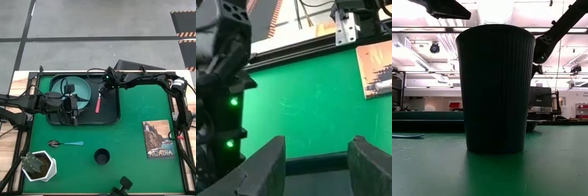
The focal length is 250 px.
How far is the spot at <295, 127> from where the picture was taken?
501 mm
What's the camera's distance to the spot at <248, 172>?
71 mm
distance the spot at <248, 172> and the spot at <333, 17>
743 mm
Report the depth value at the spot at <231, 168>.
352 mm
